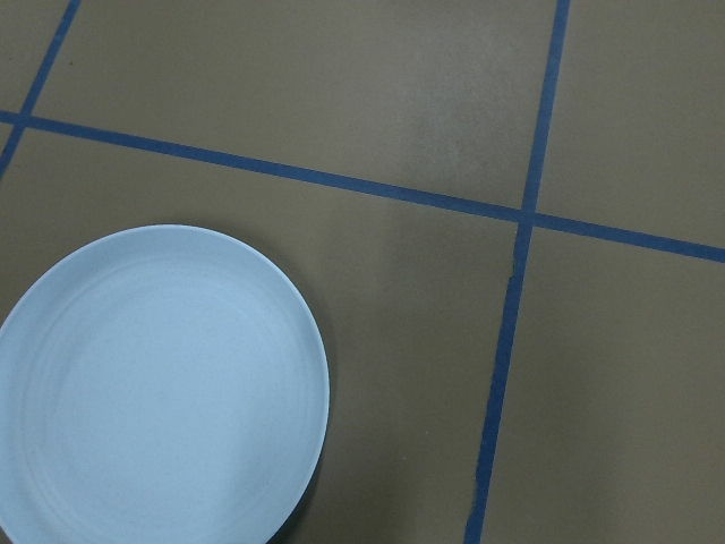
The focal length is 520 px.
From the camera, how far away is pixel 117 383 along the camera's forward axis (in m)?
0.357

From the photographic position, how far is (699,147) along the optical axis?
1.256ft

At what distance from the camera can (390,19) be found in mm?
423

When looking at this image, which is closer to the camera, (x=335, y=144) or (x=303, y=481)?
(x=303, y=481)

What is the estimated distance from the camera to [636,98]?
0.395 metres

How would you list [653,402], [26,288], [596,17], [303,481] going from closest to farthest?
[303,481] → [653,402] → [26,288] → [596,17]

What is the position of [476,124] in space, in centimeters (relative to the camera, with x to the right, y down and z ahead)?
(8.5, -11.1, 39.6)

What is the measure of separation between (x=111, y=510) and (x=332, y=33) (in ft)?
1.252

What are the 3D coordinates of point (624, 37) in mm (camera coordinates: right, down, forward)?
(204, -182, 409)

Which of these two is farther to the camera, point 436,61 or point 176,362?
point 436,61

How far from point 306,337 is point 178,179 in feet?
0.533

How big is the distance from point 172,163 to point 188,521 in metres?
0.254

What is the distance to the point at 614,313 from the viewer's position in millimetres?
357

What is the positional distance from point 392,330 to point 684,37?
0.324 meters

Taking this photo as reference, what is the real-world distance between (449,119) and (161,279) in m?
0.242

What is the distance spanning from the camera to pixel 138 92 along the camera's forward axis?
419mm

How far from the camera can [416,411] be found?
0.348 m

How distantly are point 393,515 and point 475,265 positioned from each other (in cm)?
17.4

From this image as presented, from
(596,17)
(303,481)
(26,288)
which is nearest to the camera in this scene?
(303,481)

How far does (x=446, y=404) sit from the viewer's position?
34.8cm

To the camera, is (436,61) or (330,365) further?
(436,61)

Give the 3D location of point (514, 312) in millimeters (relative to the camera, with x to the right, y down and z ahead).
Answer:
(104, 29, 360)

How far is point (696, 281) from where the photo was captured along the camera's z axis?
35.9 cm
